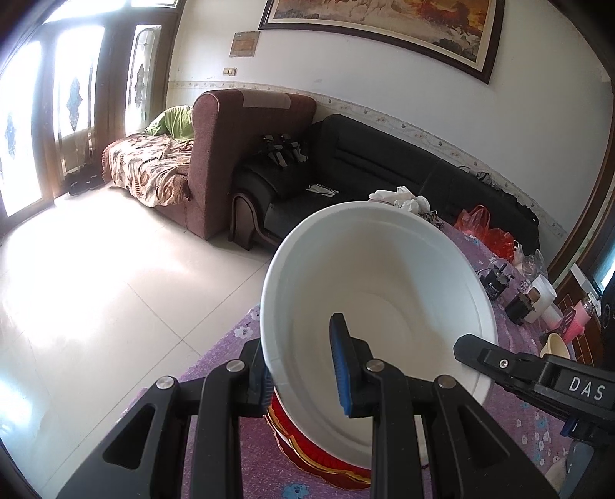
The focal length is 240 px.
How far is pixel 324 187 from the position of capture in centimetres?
148.2

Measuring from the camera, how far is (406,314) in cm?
15.9

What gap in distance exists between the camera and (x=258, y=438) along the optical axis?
164mm

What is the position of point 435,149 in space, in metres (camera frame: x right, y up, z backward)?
(0.920, 0.785, -1.378)

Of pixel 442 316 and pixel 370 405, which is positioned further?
pixel 442 316

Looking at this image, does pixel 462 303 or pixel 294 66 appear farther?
pixel 294 66

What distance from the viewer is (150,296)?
3.426ft

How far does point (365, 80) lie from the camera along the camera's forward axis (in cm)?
132.6

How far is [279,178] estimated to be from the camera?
3.997 ft

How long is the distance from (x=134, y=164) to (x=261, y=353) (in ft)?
6.349

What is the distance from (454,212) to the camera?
1258mm

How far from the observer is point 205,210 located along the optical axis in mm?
1255

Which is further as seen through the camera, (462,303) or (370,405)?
(462,303)

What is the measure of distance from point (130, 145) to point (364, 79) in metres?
2.023

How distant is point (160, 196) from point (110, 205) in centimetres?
72.4

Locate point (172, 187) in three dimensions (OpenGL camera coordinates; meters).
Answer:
(-0.814, 0.433, -1.217)

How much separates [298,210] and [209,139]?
0.589 m

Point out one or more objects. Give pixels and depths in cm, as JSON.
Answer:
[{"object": "white bowl", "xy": [379, 307], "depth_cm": 16.0}]
